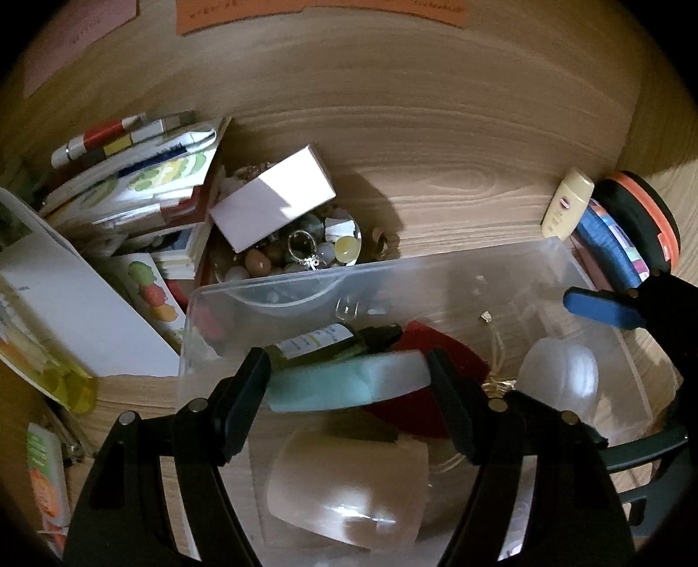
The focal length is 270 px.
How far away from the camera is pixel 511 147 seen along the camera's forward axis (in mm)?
201

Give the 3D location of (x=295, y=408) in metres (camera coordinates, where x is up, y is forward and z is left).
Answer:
(-0.051, 0.099, 0.021)

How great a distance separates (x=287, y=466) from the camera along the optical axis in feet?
0.32

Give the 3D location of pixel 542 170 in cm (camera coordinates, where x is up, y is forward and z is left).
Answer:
(12.6, 22.1, -21.8)

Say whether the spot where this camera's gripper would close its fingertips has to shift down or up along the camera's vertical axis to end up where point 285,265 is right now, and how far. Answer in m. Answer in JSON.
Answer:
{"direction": "up", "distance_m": 0.046}

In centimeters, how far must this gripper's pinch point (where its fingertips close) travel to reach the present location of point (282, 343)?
3.6

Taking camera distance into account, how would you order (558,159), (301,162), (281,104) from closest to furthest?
(301,162)
(281,104)
(558,159)

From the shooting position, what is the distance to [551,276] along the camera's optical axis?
16.7 centimetres

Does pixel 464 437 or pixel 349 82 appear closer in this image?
pixel 464 437

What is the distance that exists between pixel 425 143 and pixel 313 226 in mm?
119

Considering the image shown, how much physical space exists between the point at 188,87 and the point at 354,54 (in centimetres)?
11.9

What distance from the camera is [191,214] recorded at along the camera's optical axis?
0.375ft

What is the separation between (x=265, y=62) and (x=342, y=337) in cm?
18.8

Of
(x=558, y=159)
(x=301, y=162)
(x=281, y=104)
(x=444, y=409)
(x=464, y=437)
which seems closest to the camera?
(x=464, y=437)

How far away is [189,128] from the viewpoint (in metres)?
0.12

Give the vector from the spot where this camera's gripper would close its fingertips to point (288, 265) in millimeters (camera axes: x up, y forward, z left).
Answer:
(46, 33, 37)

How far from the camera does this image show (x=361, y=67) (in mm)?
143

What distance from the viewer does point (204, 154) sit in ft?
0.36

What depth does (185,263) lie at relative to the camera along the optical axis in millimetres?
123

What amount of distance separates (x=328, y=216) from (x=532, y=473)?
9.62 inches

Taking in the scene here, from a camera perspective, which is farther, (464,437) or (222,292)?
(222,292)

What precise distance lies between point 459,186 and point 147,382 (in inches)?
13.22

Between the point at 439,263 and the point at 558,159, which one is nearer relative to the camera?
the point at 439,263

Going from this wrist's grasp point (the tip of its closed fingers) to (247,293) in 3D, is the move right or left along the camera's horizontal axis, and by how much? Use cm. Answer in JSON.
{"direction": "left", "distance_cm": 5.6}

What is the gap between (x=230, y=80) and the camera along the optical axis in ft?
0.44

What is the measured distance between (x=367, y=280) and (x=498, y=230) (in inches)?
8.77

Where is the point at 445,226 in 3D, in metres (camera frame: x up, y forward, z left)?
(0.062, 0.270, -0.105)
